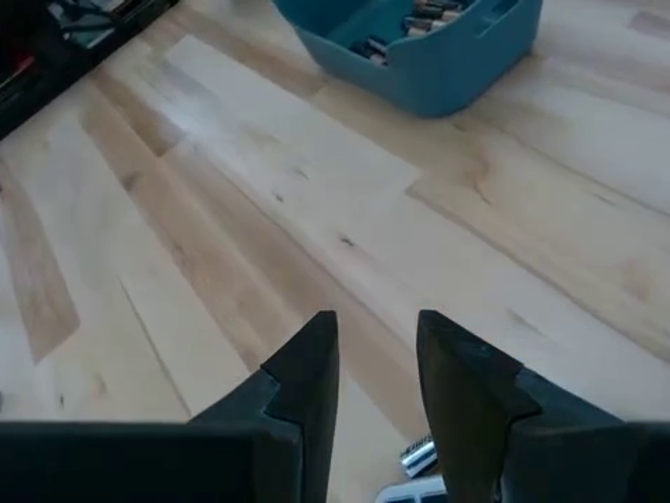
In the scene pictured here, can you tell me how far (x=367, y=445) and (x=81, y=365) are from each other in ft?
0.743

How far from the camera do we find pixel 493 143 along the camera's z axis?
30.8 centimetres

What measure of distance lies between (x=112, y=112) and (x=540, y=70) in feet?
1.516

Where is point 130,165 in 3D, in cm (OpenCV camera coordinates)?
(-20.7, -8.7, 45.4)

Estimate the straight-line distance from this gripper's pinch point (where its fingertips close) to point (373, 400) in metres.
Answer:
0.146

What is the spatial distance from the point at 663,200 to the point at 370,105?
0.715 feet

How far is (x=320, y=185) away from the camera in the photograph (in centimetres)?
34.5

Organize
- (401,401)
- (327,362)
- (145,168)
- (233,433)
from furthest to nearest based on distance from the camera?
(145,168)
(401,401)
(327,362)
(233,433)

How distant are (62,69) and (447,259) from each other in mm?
605

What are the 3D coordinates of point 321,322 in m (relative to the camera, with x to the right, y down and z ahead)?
(-0.003, 0.015, 0.098)

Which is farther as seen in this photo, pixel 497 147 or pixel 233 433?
pixel 497 147

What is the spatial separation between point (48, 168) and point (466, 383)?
1.889 feet

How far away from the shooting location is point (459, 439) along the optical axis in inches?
2.99

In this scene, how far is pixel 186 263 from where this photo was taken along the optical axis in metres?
0.349

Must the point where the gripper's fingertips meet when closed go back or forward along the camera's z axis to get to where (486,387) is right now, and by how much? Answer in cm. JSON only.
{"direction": "back", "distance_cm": 4.2}

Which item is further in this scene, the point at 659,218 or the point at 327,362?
the point at 659,218

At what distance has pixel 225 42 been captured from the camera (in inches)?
20.75

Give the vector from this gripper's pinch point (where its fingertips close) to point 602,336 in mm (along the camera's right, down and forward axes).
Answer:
(121, 22, 111)

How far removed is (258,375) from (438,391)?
3.5 centimetres

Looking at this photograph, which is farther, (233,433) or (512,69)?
(512,69)

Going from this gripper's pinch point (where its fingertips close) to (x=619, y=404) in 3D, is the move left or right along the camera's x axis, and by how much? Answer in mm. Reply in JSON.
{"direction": "right", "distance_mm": 118}

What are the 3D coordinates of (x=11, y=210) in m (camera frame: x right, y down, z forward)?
(-0.355, -0.045, 0.488)

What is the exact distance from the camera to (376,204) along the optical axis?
315 mm

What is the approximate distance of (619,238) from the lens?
243mm

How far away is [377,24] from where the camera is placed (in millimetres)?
427

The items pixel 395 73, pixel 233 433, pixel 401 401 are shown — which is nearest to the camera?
pixel 233 433

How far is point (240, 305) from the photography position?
30.8cm
